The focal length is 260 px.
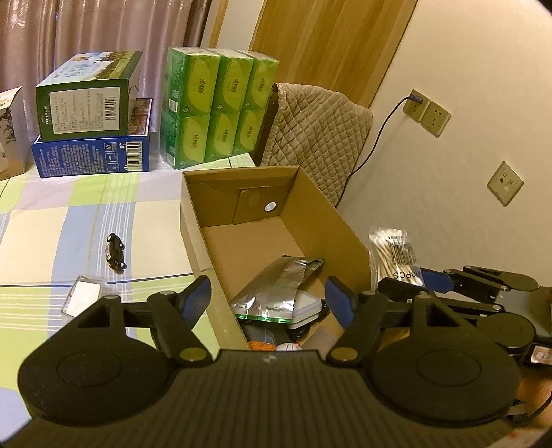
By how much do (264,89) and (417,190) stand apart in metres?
0.561

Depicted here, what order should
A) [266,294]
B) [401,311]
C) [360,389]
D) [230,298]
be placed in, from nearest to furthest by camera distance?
[360,389]
[401,311]
[266,294]
[230,298]

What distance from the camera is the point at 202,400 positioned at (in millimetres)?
44

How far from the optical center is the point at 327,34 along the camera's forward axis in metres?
0.598

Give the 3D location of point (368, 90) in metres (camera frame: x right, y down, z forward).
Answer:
(0.355, -0.459, 0.797)

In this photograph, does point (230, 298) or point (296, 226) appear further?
point (296, 226)

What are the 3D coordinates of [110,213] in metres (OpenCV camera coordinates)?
(-0.301, -0.010, 0.424)

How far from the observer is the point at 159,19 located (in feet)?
3.119

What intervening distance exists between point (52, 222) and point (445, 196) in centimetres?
98.4

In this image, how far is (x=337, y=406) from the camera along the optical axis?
42 mm

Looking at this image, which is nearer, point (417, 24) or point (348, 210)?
point (417, 24)

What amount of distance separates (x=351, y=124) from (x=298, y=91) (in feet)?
0.816

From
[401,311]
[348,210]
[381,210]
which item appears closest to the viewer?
[401,311]

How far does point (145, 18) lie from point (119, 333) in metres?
1.499

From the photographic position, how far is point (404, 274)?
21.1cm

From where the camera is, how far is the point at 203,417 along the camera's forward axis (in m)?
0.039

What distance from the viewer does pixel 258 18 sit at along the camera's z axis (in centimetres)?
52.0

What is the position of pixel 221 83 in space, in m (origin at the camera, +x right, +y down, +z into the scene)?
(-0.101, -0.283, 0.480)

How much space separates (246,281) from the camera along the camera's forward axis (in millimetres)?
417

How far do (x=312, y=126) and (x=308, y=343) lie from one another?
63.6 centimetres

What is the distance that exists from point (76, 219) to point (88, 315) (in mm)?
435

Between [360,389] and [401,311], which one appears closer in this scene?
[360,389]

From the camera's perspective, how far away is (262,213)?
512 mm
